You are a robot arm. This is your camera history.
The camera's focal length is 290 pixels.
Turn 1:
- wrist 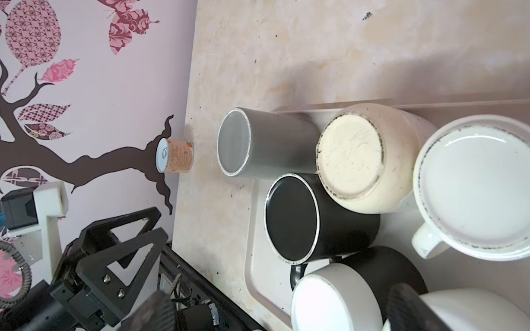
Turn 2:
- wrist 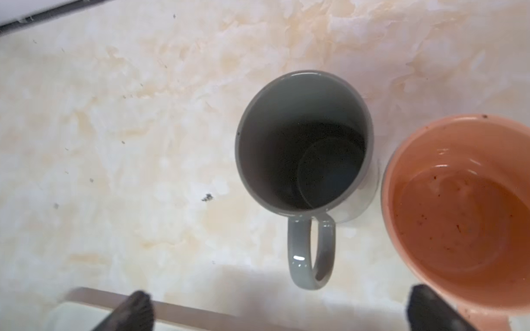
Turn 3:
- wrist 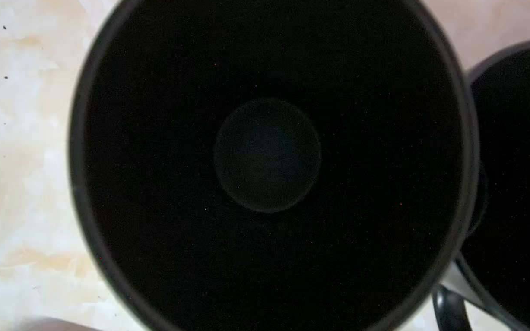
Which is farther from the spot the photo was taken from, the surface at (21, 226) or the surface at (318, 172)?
the surface at (21, 226)
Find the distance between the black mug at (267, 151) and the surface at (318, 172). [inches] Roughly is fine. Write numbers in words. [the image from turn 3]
one inch
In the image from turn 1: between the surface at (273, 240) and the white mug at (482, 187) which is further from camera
the surface at (273, 240)
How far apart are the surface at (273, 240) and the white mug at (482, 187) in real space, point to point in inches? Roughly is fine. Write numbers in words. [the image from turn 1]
seven inches
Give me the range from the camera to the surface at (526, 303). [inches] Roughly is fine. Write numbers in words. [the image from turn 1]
eight inches
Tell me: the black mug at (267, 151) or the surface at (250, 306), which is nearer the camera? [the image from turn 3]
the surface at (250, 306)
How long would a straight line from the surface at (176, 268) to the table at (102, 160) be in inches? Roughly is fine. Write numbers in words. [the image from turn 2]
seven inches
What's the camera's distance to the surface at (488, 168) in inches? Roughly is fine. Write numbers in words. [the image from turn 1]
seven inches
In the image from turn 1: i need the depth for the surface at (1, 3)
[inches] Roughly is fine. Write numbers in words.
twenty-three inches
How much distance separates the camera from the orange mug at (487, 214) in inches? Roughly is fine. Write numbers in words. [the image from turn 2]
eight inches
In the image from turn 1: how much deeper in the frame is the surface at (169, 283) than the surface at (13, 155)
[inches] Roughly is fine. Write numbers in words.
five inches
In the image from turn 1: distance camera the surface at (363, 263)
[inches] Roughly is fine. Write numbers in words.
ten inches
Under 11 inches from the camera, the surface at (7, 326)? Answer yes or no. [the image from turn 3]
yes
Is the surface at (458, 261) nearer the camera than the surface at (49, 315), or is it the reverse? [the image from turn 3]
the surface at (458, 261)
